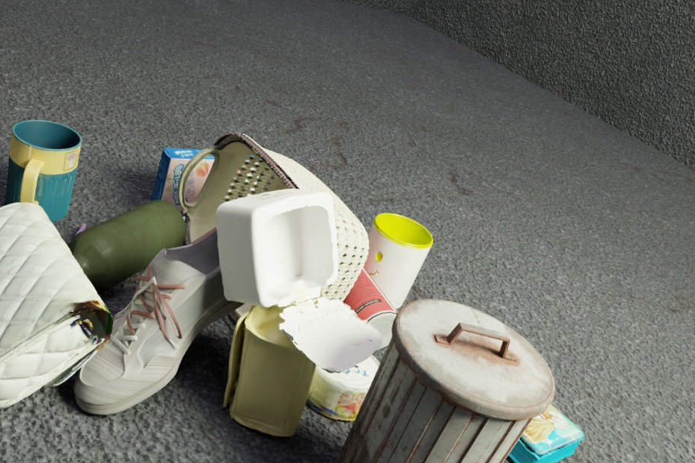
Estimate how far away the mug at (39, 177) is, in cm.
85.7
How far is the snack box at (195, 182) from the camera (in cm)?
100.9
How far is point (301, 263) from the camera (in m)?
0.583
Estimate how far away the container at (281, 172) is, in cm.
83.9
